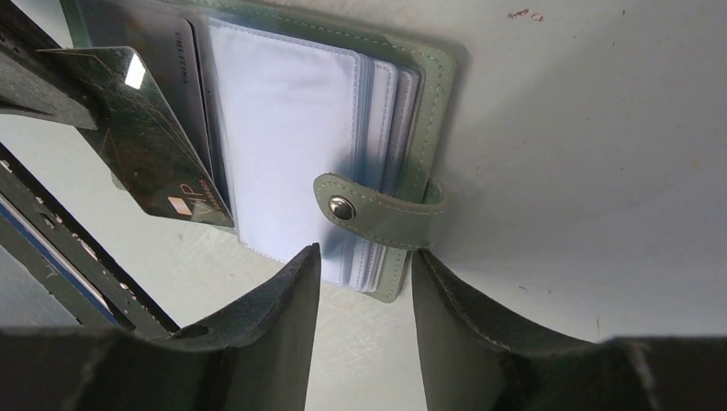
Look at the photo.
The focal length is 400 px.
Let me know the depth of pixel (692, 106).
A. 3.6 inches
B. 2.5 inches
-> A
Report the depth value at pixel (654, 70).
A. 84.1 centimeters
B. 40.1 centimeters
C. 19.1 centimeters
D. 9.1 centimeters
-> D
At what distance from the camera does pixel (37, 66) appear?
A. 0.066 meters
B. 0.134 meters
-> B
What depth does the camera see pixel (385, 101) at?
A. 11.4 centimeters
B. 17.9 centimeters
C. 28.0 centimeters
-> A
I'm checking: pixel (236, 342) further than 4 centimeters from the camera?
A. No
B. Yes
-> B
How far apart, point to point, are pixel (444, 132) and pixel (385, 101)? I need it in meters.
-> 0.022 meters.
